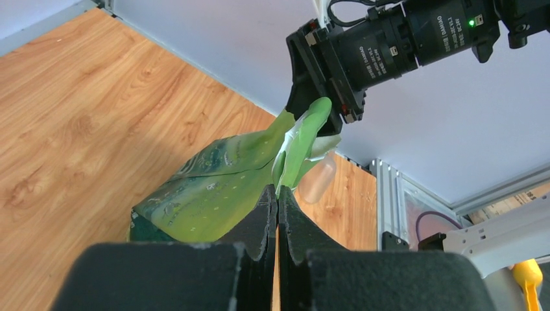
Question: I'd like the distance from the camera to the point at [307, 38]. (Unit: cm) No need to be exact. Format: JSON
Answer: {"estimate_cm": 23}

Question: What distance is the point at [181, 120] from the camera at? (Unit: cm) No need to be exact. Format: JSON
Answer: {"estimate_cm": 50}

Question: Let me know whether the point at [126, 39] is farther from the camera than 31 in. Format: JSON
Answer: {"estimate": false}

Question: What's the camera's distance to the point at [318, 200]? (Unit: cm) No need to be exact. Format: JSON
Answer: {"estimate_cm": 56}

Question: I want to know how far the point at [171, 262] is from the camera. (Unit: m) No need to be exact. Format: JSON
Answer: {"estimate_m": 0.03}

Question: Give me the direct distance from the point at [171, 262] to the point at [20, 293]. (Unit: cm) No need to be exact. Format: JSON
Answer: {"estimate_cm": 38}

